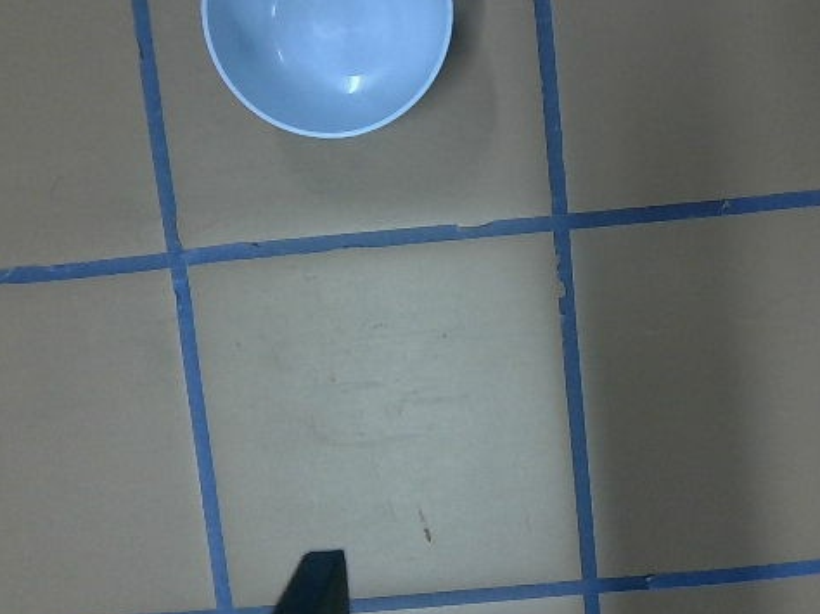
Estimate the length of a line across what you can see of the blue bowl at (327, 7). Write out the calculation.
Actual size: about 13.6 cm
Edge pixels: (201, 9), (454, 9)
Size in pixels = 454 - 201 = 253 px
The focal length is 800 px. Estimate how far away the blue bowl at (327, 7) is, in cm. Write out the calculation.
Depth = focal length * actual size / size in pixels = 800 * 13.6 / 253 = 43.0 cm
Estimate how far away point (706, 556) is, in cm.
52.3
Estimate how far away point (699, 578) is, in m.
0.525
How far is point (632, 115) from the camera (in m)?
0.490
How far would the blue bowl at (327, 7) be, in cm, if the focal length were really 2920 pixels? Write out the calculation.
Depth = focal length * actual size / size in pixels = 2920 * 13.6 / 253 = 157.0 cm
